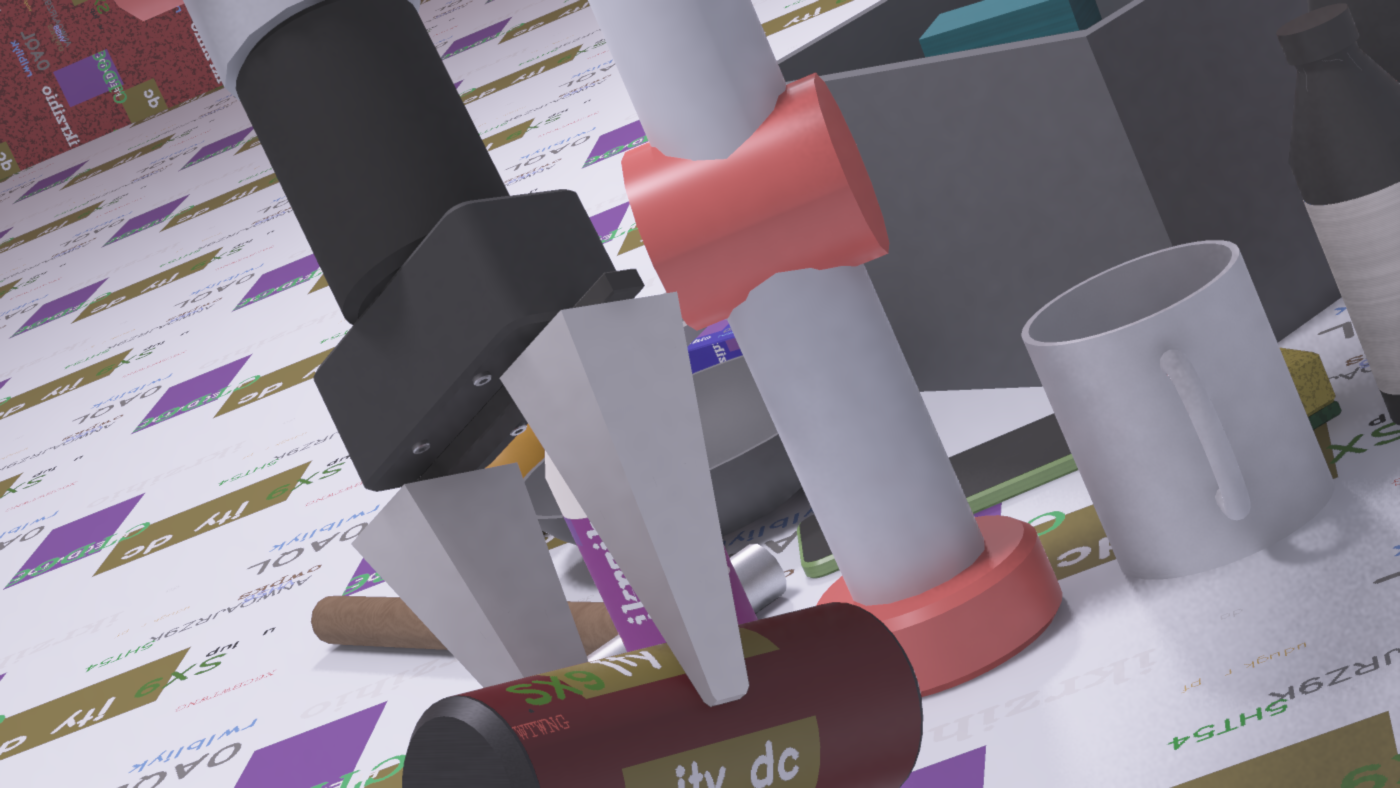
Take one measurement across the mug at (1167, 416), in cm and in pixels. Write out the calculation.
True span: about 9.0 cm
Opposite edges: (1072, 455), (1287, 368)
Span in the image = sqrt((1287 - 1072)^2 + (455 - 368)^2) = 232 px
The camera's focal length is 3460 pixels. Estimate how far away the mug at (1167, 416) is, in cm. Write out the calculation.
Depth = focal length * true span / span in the image = 3460 * 9.0 / 232 = 134.2 cm
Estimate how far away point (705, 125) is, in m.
1.311
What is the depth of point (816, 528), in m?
1.584
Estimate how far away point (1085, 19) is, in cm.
174.7
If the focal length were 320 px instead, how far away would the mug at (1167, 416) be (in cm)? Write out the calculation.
Depth = focal length * true span / span in the image = 320 * 9.0 / 232 = 12.4 cm
